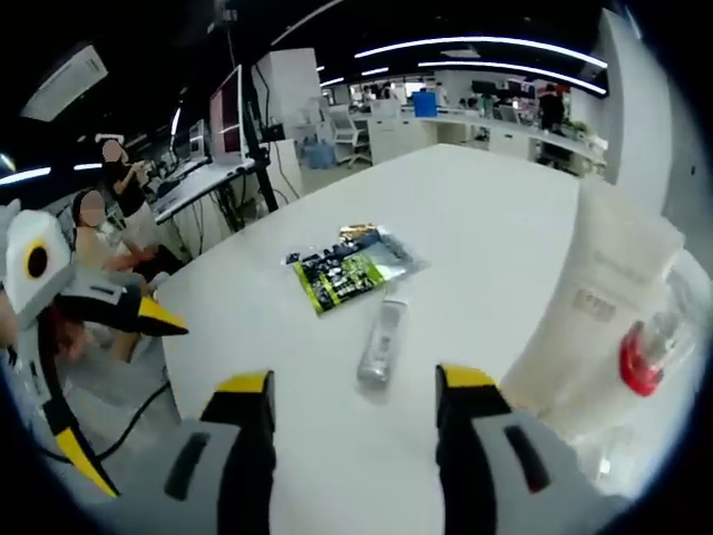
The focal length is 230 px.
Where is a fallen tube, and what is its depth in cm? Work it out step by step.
Location: (379, 342)
Edges: (368, 337), (398, 347)
Apparent span = sqrt((398 - 368)^2 + (347 - 337)^2) = 32 px
Real span ≈ 2.8 cm
Distance from the camera = focal length * real span / apparent span = 230 * 2.8 / 32 = 20.1 cm
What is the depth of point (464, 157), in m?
0.707
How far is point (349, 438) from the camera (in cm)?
15.3
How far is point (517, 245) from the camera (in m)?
0.303
